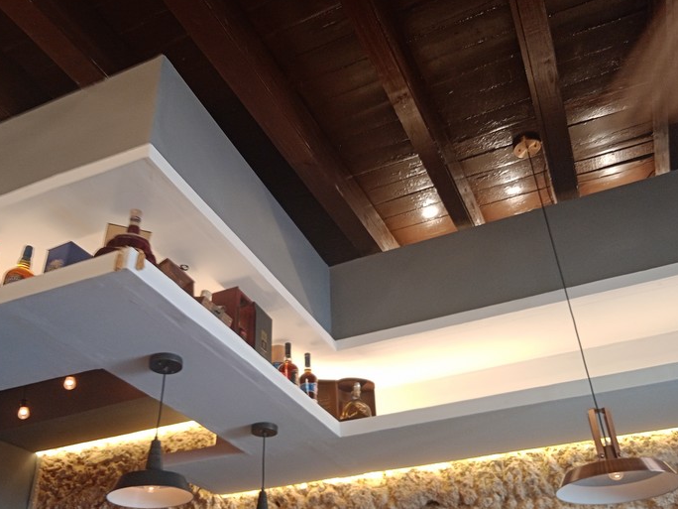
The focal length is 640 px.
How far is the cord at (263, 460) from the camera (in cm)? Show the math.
Opposite edges: (264, 436), (262, 490)
Real span ≈ 22.0 cm
Span in pixels = √((264 - 262)² + (490 - 436)²) = 54 px
Depth = focal length × real span / span in pixels = 640 × 22.0 / 54 = 260.7 cm
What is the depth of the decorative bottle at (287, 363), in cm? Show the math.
Opposite edges: (285, 343), (297, 384)
Real span ≈ 18.4 cm
Span in pixels = √((297 - 285)² + (384 - 343)²) = 43 px
Depth = focal length × real span / span in pixels = 640 × 18.4 / 43 = 273.9 cm
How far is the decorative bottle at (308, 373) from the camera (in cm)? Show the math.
Opposite edges: (308, 352), (308, 396)
Real span ≈ 19.5 cm
Span in pixels = 396 - 352 = 44 px
Depth = focal length × real span / span in pixels = 640 × 19.5 / 44 = 283.6 cm
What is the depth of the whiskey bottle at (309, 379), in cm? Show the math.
Opposite edges: (308, 352), (308, 396)
Real span ≈ 19.6 cm
Span in pixels = 396 - 352 = 44 px
Depth = focal length × real span / span in pixels = 640 × 19.6 / 44 = 285.1 cm
